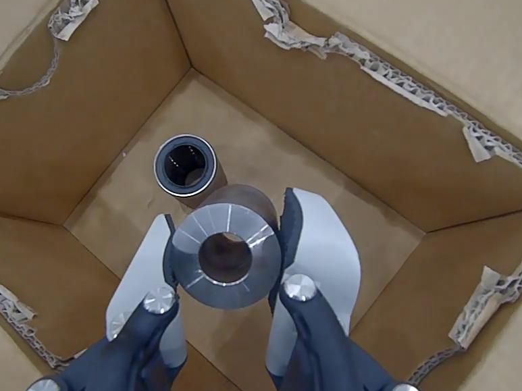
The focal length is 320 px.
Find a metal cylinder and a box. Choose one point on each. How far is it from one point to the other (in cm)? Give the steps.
Metal cylinder: at (186, 167), depth: about 29.3 cm
Box: at (445, 56), depth: about 15.0 cm
Offset in the image plane: about 15.2 cm
Depth offset = 29.3 - 15.0 = 14.3 cm
Straight-line distance = sqrt(offset in the image plane^2 + depth offset^2) = sqrt(15.2^2 + 14.3^2) = 20.9 cm
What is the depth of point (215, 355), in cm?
29.7
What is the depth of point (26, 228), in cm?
26.9
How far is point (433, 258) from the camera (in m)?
0.24
